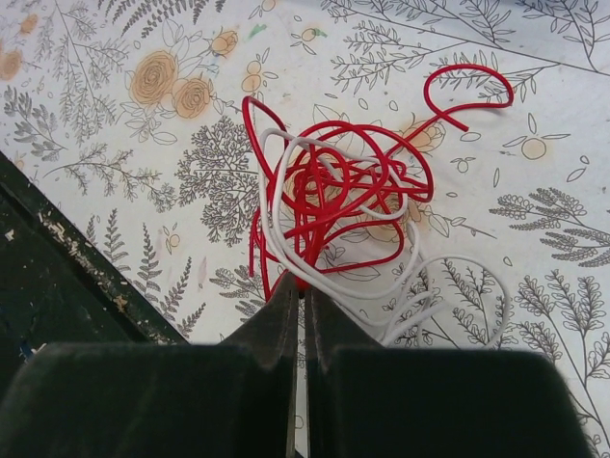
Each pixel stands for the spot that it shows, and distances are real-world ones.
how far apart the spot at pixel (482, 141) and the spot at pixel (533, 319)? 77 mm
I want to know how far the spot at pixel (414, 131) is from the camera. 177 mm
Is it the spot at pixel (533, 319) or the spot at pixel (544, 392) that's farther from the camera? the spot at pixel (533, 319)
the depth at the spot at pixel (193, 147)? 229 mm
